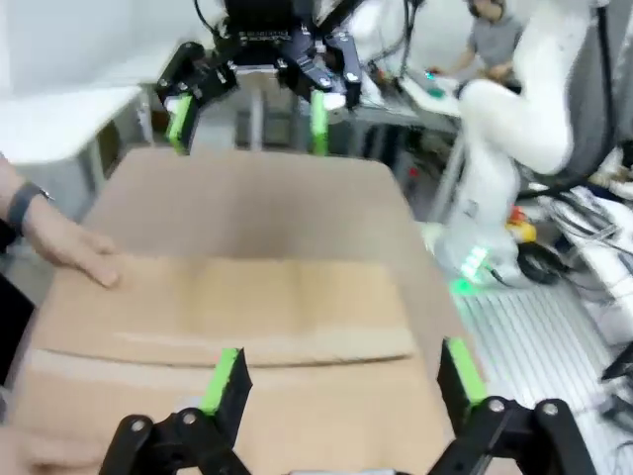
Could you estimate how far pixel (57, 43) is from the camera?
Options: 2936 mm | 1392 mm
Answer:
1392 mm
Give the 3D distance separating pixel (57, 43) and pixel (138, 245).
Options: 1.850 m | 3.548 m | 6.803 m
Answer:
1.850 m
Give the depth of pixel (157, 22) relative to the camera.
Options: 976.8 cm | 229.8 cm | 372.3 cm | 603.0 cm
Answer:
229.8 cm
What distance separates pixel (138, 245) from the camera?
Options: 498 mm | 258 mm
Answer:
498 mm
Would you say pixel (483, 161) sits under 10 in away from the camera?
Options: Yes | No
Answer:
No
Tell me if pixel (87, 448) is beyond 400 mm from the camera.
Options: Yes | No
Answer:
No
